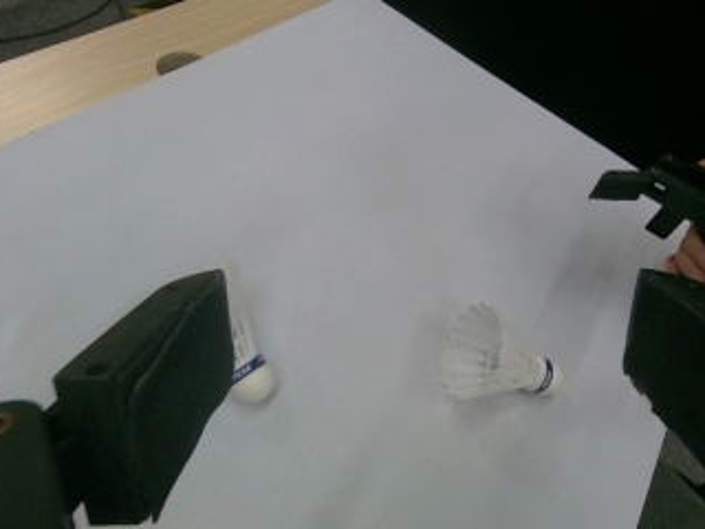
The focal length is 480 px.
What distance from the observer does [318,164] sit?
403 mm

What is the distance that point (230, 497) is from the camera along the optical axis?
0.26 meters

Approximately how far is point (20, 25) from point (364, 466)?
160.5 cm

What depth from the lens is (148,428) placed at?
0.07m

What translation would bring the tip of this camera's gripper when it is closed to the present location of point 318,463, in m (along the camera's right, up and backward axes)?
(-0.037, -0.109, -0.166)

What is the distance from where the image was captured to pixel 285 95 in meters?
0.44

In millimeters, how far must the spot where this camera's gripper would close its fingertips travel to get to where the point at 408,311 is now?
237

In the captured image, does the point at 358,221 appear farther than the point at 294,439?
Yes

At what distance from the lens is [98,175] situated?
0.35 meters

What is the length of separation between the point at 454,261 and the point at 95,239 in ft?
0.85

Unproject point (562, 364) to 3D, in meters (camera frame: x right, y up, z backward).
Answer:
(0.158, -0.075, -0.349)

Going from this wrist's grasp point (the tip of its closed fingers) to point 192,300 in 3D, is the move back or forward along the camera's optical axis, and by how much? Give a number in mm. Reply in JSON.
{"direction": "back", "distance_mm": 30}

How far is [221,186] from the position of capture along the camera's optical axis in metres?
0.37

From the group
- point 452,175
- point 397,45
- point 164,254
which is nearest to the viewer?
point 164,254

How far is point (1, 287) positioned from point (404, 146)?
1.048 ft

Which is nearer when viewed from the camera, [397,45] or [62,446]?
[62,446]

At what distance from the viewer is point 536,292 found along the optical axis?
38.0 cm

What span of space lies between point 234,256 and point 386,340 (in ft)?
0.40

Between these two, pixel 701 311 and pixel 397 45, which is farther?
pixel 397 45

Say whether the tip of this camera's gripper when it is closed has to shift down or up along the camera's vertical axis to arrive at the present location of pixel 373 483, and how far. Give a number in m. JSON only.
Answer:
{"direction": "down", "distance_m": 0.122}

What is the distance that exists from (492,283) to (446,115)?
194 millimetres

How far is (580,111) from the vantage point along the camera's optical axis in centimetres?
75.3

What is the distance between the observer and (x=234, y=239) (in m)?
0.35

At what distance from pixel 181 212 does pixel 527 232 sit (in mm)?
285

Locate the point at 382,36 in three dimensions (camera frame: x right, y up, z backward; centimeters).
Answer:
(3.4, 25.4, -52.7)

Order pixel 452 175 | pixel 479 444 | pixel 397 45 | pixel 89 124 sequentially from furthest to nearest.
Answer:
pixel 397 45
pixel 452 175
pixel 89 124
pixel 479 444

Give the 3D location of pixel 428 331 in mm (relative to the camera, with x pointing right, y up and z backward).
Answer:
(55, -48, -340)
